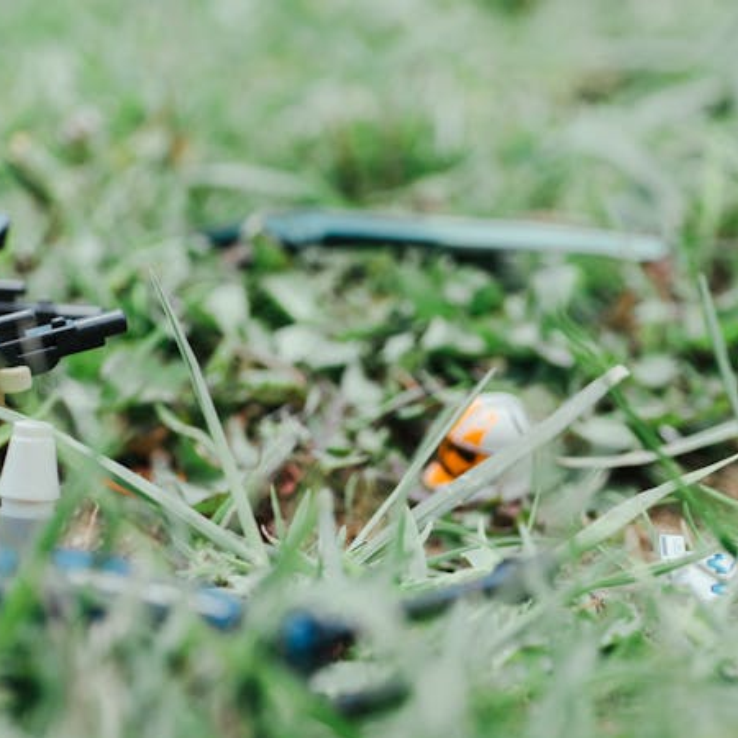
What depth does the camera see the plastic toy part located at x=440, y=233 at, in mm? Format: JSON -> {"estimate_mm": 310}
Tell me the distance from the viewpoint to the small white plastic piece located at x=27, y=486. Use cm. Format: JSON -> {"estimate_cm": 21.0}
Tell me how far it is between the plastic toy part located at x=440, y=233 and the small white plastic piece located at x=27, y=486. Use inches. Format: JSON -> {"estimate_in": 4.6}
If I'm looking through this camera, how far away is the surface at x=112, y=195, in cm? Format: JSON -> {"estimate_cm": 32.2}
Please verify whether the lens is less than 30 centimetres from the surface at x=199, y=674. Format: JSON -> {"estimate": true}
